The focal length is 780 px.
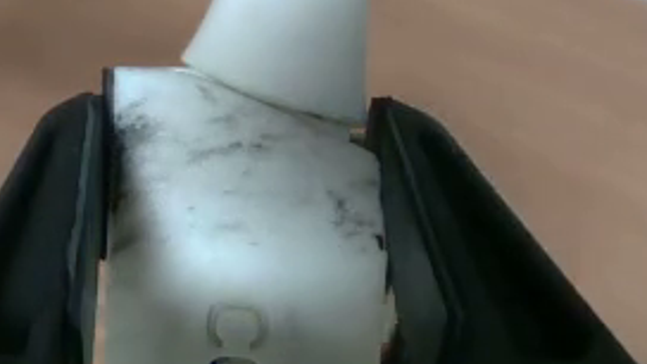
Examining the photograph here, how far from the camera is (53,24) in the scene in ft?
2.050

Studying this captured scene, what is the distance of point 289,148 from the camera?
123 mm

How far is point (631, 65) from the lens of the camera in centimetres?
60.9

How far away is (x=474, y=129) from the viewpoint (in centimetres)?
57.0

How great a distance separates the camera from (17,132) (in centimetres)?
55.5

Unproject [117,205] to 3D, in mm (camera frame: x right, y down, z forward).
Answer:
(-33, 4, 120)

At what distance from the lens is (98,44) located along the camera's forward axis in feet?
2.007

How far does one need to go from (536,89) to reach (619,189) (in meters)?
0.095

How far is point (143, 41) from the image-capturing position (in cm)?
61.5

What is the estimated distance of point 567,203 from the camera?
1.760 ft

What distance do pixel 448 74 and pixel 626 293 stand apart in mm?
196

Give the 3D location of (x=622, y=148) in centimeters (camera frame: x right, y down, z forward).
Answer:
(19.6, -2.4, 56.3)

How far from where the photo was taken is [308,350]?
0.403 ft

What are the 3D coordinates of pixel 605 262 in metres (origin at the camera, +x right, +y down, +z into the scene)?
(0.167, 0.048, 0.511)
